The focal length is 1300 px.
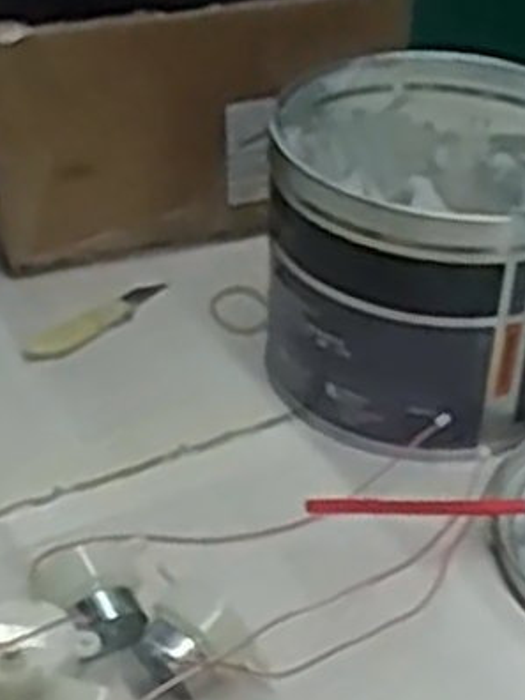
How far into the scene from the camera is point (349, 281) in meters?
0.467

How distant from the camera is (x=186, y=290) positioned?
0.578 metres

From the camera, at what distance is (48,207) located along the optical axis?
0.568 meters

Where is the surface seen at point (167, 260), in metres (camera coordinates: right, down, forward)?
(-0.041, -0.038, 0.594)

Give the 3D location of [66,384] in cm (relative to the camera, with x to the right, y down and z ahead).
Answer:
(-7.6, 1.4, 51.9)

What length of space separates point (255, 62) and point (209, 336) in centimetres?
11.5

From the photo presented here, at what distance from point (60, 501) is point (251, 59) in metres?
0.212

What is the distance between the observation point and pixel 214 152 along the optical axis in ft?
1.913

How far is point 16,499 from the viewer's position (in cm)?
46.1

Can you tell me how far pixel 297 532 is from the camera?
0.446m

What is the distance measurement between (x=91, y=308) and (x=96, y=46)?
0.335 ft

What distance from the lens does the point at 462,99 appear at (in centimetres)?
54.0

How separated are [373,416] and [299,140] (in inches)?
4.49

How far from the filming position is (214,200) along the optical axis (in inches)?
23.39

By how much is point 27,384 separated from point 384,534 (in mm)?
160

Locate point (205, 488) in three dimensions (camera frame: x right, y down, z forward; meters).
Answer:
(-0.020, 0.050, 0.470)

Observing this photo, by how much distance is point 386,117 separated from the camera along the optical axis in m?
0.543

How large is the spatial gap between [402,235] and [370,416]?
2.74 inches
